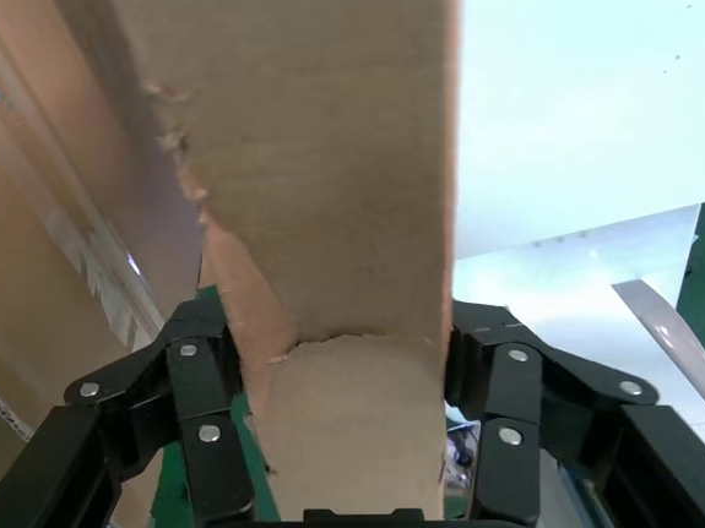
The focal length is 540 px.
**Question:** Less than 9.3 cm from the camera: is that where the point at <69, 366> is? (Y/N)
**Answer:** N

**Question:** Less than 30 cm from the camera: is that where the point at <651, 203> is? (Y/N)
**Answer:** N

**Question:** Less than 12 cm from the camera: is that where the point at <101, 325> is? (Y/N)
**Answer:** N

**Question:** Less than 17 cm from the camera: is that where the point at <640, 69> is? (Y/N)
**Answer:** N

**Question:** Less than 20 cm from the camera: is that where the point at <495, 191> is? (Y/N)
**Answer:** N

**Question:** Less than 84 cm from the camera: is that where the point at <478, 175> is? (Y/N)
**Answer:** Y

